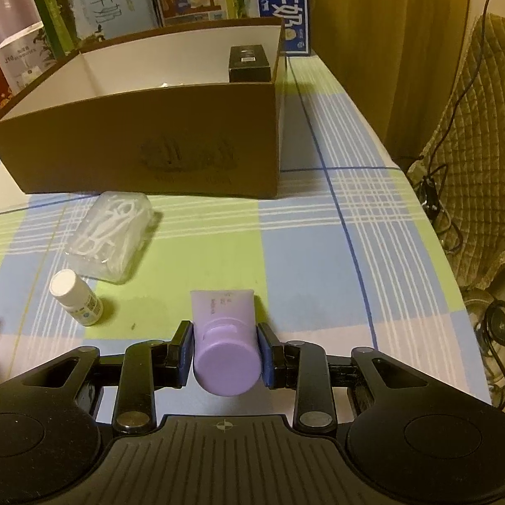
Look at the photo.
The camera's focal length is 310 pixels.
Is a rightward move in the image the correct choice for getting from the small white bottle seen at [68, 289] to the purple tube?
yes
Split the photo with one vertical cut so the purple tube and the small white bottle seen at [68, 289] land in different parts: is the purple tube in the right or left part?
right
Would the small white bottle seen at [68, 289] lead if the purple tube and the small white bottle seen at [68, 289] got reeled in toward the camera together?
no
